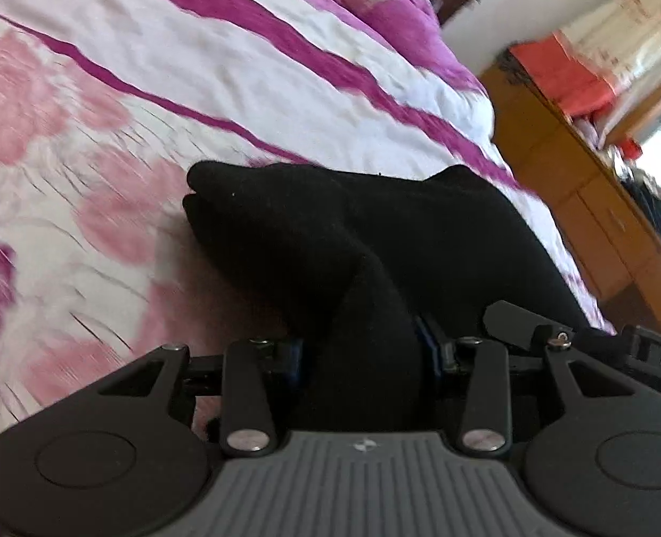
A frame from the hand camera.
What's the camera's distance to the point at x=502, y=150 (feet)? 6.7ft.
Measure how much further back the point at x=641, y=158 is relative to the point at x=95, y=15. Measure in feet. 5.1ft.
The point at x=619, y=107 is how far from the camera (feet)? 5.7ft.
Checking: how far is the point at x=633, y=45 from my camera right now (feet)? 5.2ft.
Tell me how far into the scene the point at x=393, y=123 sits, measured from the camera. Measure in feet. 1.7ft.
